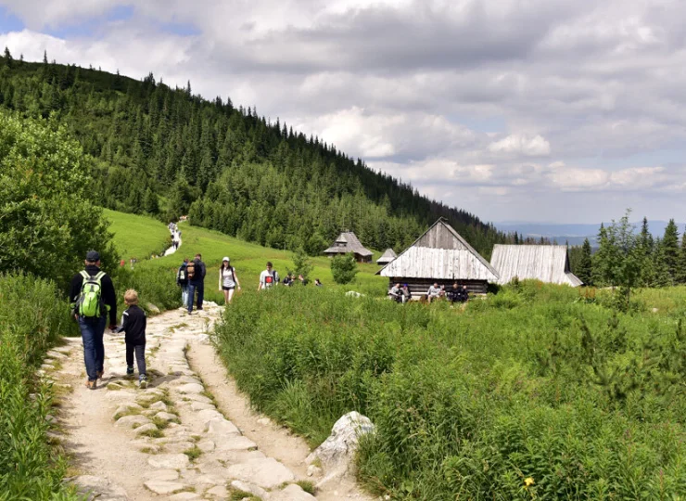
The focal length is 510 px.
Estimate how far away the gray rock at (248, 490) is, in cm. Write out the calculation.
Opposite edges: (228, 486), (268, 498)
Physical size ≈ 42.6 cm
Size in the image = sqrt((268 - 228)^2 + (498 - 486)^2) = 42 px
Depth = focal length * physical size / size in the image = 510 * 42.6 / 42 = 517.3 cm
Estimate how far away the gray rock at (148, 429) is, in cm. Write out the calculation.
Opposite edges: (134, 429), (159, 432)
Physical size ≈ 32.6 cm
Size in the image = sqrt((159 - 134)^2 + (432 - 429)^2) = 25 px
Depth = focal length * physical size / size in the image = 510 * 32.6 / 25 = 665.0 cm
